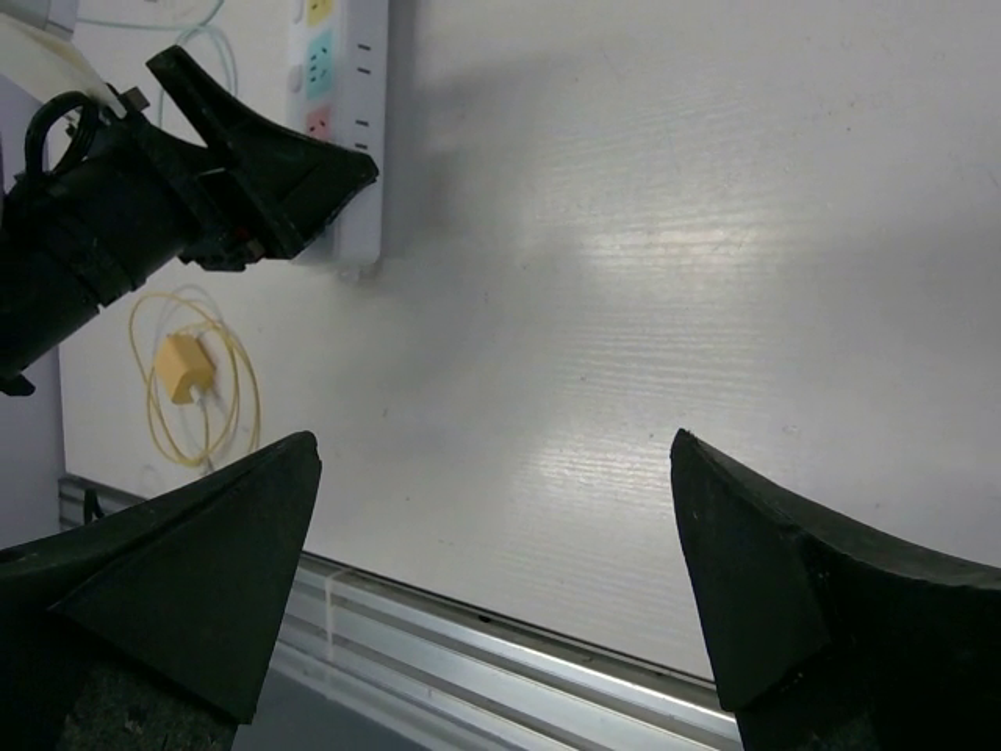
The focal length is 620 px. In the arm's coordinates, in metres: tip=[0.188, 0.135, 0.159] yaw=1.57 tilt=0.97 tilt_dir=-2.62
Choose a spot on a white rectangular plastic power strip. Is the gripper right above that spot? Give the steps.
White rectangular plastic power strip: pixel (338, 43)
Going straight down, the gripper lands at: (711, 392)
Gap right in the picture ≈ -0.209 m
Gap up in the picture ≈ 0.194 m
Picture right, in the arm's axes = (cos(yaw), sin(yaw)) = (cos(1.57), sin(1.57)) = (0.001, 1.000)
Picture up, in the arm's axes = (-sin(yaw), cos(yaw)) = (-1.000, 0.001)
Move = gap right · picture right + gap up · picture up = -0.209 · (0.001, 1.000) + 0.194 · (-1.000, 0.001) = (-0.194, -0.209) m
New position = tip + move = (0.188, 0.135) + (-0.194, -0.209) = (-0.006, -0.074) m
Length of the move = √((-0.194)² + (-0.209)²) = 0.285 m
Lined up (within 0.02 m)? 0.285 ≥ 0.02, so no
